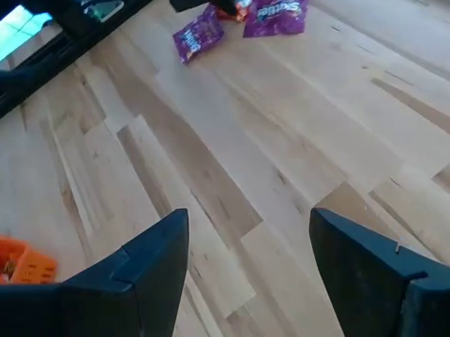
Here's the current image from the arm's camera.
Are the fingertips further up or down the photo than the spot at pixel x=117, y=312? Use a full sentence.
In the photo, the fingertips appear further up.
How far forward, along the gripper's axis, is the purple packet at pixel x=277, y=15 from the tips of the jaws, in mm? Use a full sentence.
Counting only the direction the gripper points, the purple packet at pixel x=277, y=15 is ahead of the jaw tips by 346 millimetres.
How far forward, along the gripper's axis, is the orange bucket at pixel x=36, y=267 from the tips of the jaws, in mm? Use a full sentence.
Counting only the direction the gripper points, the orange bucket at pixel x=36, y=267 is ahead of the jaw tips by 165 millimetres.
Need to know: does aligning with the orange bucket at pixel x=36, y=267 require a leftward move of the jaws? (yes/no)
Yes
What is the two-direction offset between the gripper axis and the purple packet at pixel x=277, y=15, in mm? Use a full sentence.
The in-plane displacement from the gripper axis to the purple packet at pixel x=277, y=15 amounts to 54 millimetres right and 107 millimetres up.
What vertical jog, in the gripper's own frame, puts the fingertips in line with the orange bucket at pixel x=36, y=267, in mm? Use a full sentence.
The gripper's vertical error to the orange bucket at pixel x=36, y=267, expressed in its own frame, is 150 millimetres down.
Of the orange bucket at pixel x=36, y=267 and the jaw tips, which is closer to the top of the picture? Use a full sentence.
The jaw tips are nearer the top of the picture than the orange bucket at pixel x=36, y=267.
